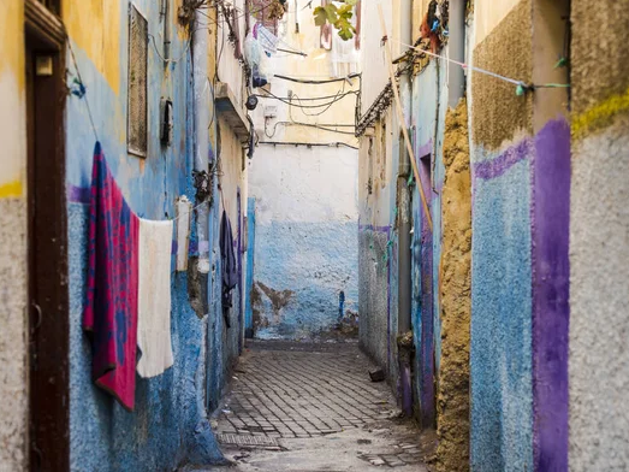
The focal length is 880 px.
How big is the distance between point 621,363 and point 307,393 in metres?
9.33

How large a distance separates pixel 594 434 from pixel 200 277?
5551 millimetres

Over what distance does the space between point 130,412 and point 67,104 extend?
2.29 meters

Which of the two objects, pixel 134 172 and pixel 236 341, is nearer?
pixel 134 172

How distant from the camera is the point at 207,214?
349 inches

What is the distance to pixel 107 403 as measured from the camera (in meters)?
5.10

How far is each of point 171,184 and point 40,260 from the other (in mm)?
3622

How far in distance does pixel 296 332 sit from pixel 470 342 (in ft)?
48.2

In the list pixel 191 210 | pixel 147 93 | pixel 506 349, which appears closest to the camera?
pixel 506 349

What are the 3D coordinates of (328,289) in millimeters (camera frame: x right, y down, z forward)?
(345, 1277, 20970)

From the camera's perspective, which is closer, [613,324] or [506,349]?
[613,324]

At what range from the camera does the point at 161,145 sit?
23.7ft

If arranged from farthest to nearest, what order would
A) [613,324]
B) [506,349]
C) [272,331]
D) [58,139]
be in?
[272,331] > [506,349] > [58,139] > [613,324]

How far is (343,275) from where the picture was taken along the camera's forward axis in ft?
69.1

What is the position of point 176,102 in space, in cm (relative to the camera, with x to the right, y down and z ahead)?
(-127, -122, 806)

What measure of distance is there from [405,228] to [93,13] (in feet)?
19.6

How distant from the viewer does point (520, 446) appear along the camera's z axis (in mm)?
4829

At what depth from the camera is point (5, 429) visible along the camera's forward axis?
3084 millimetres

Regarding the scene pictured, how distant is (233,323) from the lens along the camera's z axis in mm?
14612

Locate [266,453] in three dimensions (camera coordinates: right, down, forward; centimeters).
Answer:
(-47, 210, 852)

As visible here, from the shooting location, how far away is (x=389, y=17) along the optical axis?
12.5 m

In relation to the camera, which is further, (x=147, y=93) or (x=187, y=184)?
(x=187, y=184)

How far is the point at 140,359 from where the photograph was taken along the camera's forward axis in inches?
222
